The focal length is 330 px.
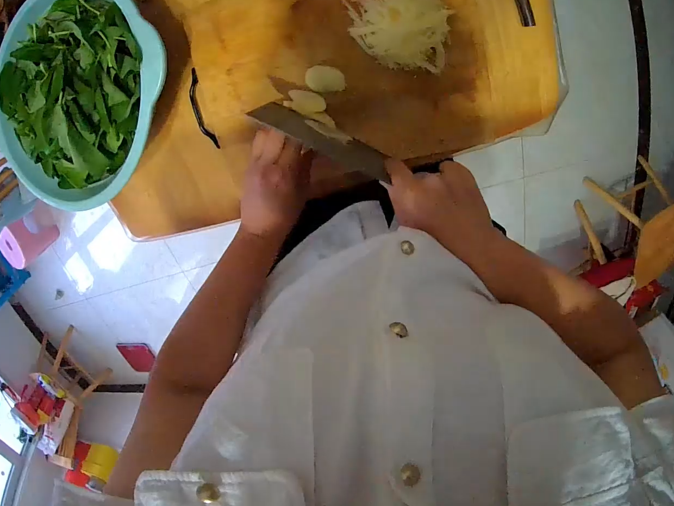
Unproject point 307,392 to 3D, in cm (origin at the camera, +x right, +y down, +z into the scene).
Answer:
(-1.5, 7.0, 15.8)

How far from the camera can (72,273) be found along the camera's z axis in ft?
7.368

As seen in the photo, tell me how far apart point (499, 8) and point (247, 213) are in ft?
1.410

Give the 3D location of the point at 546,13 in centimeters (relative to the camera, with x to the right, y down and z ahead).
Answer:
(30.9, -34.9, 32.3)

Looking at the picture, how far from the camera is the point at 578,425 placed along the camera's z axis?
122 mm

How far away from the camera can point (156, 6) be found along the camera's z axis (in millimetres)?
303

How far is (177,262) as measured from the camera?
138.8cm

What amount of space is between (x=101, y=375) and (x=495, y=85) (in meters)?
2.507

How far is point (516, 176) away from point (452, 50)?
1098 mm

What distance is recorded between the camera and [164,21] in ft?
1.030

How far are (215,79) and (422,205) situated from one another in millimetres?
305

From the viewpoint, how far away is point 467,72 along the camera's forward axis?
36.3 cm

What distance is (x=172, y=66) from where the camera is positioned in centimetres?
35.6

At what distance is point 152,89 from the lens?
273mm

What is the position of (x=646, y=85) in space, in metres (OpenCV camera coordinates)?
(1.587, -0.822, 0.976)

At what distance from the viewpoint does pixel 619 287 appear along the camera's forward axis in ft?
3.229

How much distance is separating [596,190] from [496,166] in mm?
630

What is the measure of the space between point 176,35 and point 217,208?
0.264 metres
